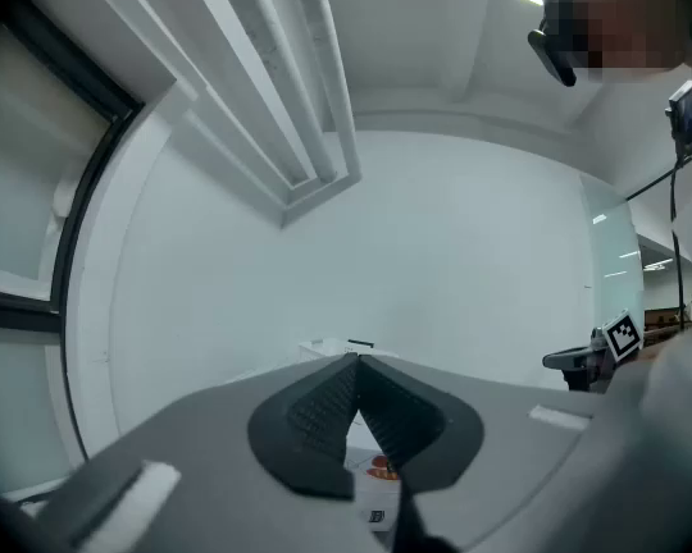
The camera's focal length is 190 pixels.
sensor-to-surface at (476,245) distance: 1086 mm
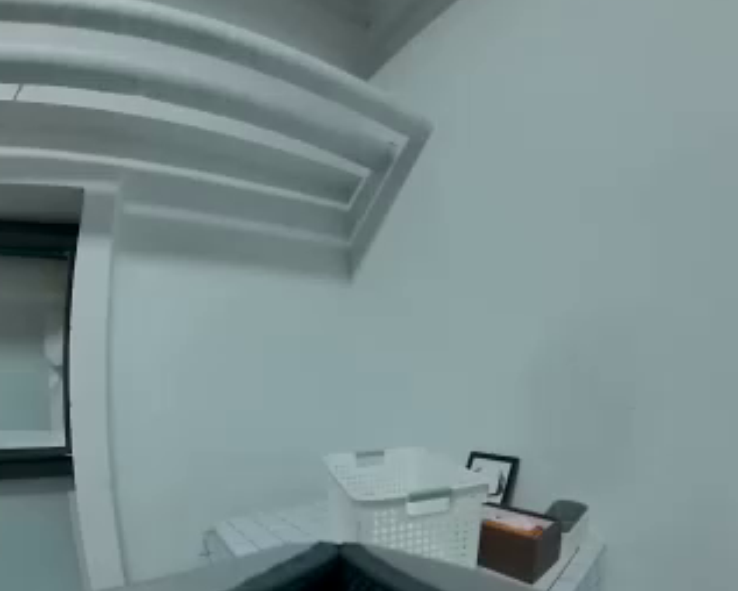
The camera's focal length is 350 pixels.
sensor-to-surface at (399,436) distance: 1220 mm
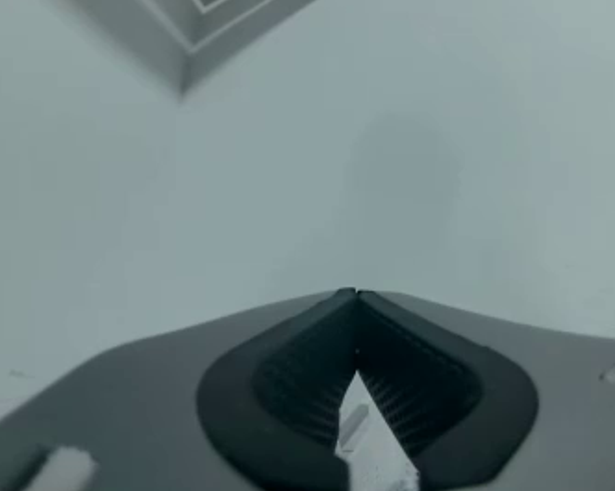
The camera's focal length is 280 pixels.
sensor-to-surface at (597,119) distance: 482 mm
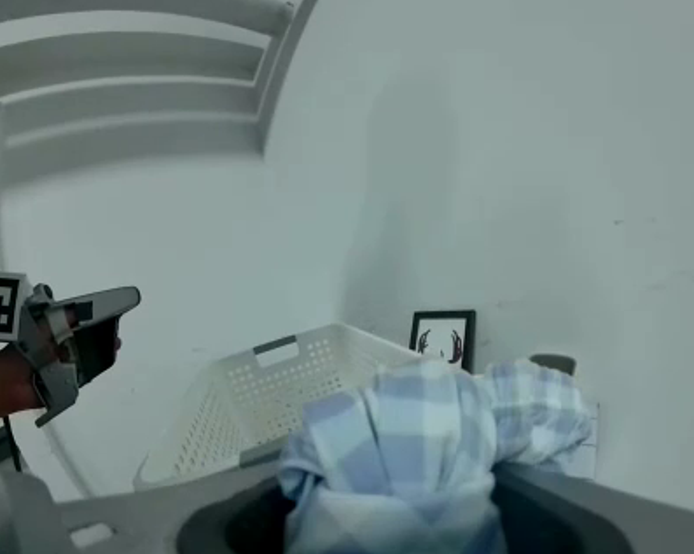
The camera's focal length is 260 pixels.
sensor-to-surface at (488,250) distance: 465 mm
